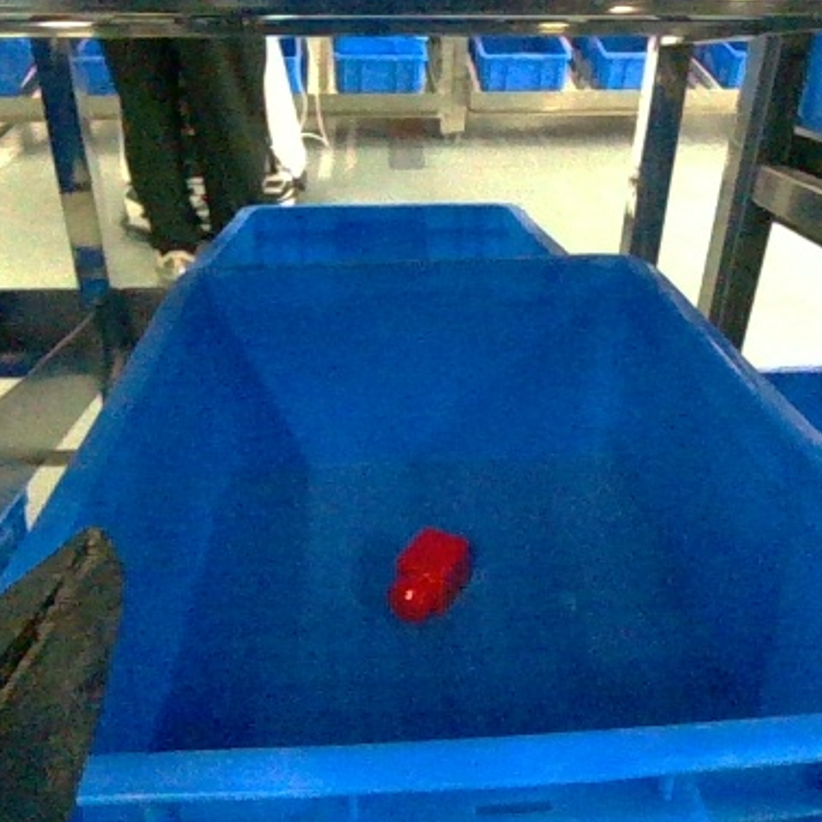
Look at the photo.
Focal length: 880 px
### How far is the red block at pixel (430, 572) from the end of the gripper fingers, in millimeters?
440 mm

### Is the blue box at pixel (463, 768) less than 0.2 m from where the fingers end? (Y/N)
Y

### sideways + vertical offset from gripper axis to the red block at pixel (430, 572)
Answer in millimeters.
left by 1 mm, down by 302 mm

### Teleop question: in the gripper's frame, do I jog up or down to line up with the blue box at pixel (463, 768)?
down

